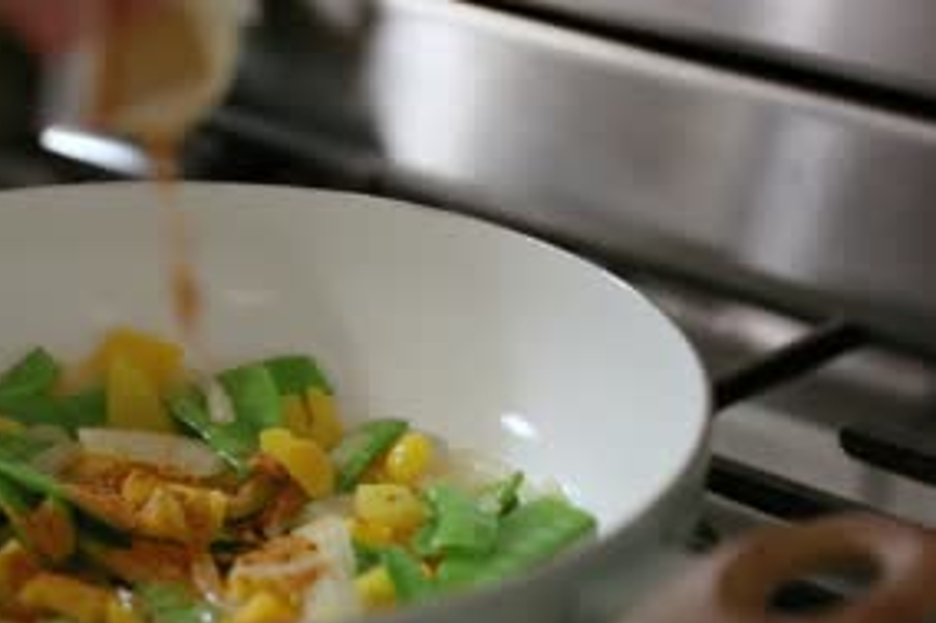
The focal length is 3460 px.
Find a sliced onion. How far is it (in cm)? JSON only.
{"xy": [153, 449], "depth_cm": 96.5}
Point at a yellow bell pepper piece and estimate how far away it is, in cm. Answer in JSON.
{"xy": [140, 357], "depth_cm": 98.6}
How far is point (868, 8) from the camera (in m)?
1.023
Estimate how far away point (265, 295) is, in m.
0.996
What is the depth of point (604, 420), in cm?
91.9
